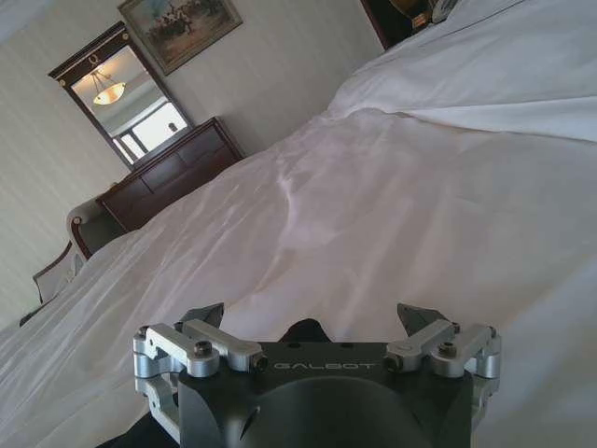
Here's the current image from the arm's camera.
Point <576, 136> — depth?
Roughly 10.1 in.
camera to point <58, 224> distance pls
Depth: 131.5 in.
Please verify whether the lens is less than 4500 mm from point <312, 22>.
yes
